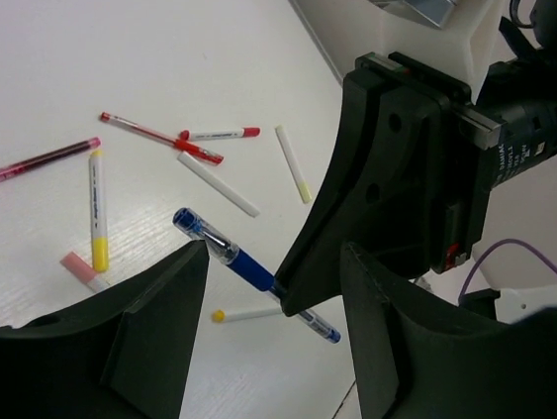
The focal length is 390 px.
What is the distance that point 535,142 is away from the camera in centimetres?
17.7

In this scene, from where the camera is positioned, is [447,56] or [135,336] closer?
[135,336]

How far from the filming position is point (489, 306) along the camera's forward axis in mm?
496

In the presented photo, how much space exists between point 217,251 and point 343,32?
74.1 cm

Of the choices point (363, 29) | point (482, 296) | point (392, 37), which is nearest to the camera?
point (392, 37)

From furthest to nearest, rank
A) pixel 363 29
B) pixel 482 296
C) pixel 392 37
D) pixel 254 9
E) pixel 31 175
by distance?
pixel 363 29, pixel 254 9, pixel 482 296, pixel 31 175, pixel 392 37

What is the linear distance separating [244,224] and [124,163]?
6.22 inches

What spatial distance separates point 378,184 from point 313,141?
47.3cm

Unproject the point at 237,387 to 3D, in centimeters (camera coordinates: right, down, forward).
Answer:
(-4.3, 18.9, 41.5)

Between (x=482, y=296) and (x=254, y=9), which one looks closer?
(x=482, y=296)

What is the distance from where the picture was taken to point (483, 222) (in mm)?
180

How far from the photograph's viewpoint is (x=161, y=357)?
0.095m

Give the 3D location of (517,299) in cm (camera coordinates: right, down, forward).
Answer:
(29.5, 11.1, 46.9)

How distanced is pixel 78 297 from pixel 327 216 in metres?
0.267

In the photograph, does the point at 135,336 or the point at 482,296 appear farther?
the point at 482,296

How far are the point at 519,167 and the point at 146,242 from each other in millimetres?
340

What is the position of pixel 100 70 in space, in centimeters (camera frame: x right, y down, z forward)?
(-20.0, -15.5, 43.3)

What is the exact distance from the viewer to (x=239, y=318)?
1.441 feet

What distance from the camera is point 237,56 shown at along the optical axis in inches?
22.82

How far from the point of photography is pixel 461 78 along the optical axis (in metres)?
0.149

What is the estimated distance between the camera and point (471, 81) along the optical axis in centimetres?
14.7

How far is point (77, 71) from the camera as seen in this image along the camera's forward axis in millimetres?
416
